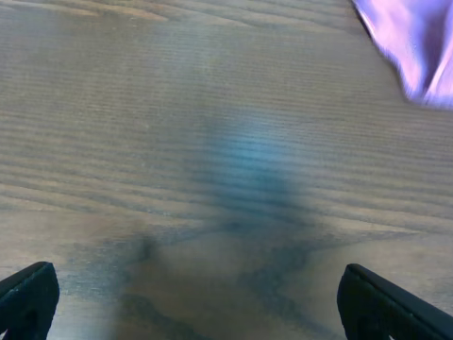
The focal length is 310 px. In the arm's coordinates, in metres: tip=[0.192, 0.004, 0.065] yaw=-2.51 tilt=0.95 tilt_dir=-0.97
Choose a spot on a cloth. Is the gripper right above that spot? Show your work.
Cloth: at (433, 34)
Spot straight below the gripper: (186, 303)
Offset right in the picture ≈ 0.214 m
Offset up in the picture ≈ 0.220 m
Picture right, in the arm's axes = (cos(yaw), sin(yaw)) = (cos(-2.51), sin(-2.51)) = (-0.807, -0.590)
Picture up, in the arm's axes = (-sin(yaw), cos(yaw)) = (0.590, -0.807)
Move = offset right * picture right + offset up * picture up = 0.214 * (-0.807, -0.590) + 0.220 * (0.590, -0.807) = (-0.043, -0.304) m
Target = tip + move = (0.192, 0.004) + (-0.043, -0.304) = (0.149, -0.300) m
Length of the move = sqrt((-0.043)^2 + (-0.304)^2) = 0.307 m
Lined up (within 0.02 m)? 0.307 >= 0.02, so no
